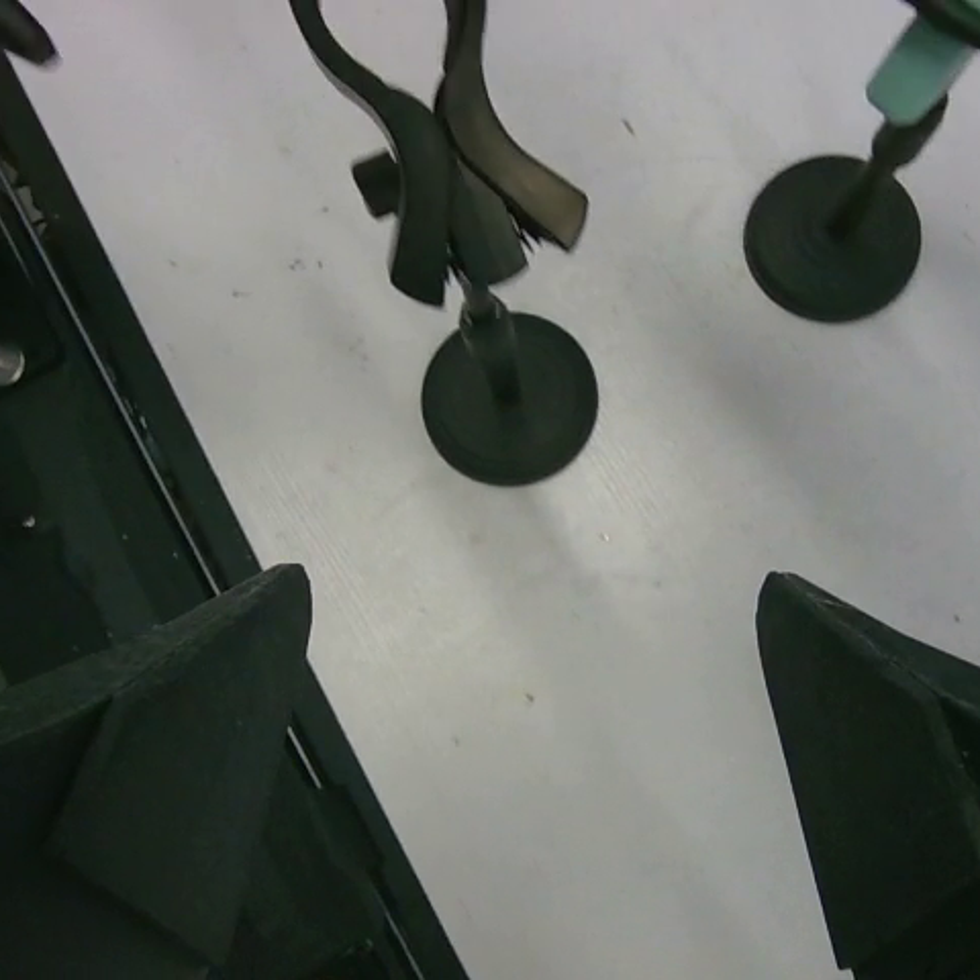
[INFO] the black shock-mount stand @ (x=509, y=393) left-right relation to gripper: Left
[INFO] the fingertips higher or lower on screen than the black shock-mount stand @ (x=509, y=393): Lower
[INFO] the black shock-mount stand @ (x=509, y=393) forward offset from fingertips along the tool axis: 27.3 cm
